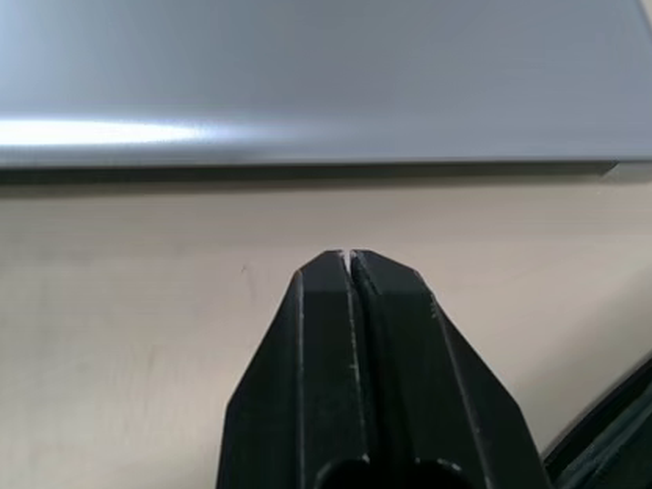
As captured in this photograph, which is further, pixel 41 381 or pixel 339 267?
pixel 41 381

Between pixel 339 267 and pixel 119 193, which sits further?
pixel 119 193

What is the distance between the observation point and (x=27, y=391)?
13.1 cm

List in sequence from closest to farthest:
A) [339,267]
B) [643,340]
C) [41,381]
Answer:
[339,267] < [41,381] < [643,340]

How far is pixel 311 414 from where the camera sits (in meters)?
0.062

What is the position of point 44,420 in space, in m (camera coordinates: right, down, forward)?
(-0.060, 0.038, 0.130)

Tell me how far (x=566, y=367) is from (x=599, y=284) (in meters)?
0.030

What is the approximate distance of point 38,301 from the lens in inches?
5.46

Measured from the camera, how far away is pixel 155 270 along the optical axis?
0.148m

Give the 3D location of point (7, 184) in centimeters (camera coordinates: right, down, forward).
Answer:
(-7.9, -1.5, 14.8)

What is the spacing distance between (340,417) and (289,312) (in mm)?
19

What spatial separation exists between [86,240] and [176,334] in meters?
0.032

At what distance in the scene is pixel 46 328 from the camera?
0.450ft

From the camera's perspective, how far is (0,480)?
0.406 feet

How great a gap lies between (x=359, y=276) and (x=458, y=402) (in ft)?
0.083

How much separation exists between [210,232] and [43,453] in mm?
63

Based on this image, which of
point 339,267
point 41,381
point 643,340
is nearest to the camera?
point 339,267

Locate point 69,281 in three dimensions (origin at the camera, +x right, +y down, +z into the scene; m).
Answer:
(-0.060, 0.009, 0.142)

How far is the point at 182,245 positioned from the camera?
6.01 inches

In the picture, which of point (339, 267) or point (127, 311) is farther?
point (127, 311)

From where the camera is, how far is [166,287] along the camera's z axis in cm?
14.7

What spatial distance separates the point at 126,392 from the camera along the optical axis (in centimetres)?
13.7
